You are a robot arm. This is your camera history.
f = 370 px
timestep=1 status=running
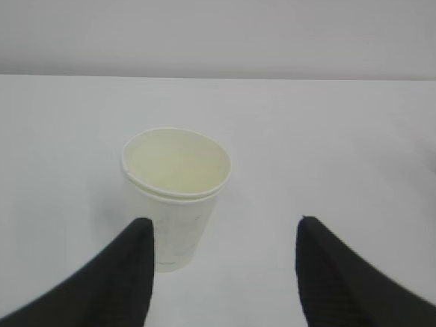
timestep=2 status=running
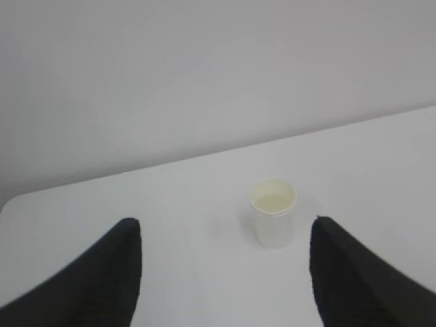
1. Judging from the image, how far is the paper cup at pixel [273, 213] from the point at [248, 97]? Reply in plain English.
It comes to 12.2 in.
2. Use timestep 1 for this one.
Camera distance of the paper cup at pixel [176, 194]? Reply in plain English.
Roughly 8.4 in.
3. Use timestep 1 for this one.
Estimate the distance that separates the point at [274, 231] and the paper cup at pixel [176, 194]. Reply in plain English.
They're about 5.2 in apart.
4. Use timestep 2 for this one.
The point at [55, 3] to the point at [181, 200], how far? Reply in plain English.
That's roughly 14.6 in.
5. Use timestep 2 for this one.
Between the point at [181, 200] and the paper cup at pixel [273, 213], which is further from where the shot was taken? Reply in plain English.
My answer is the point at [181, 200].
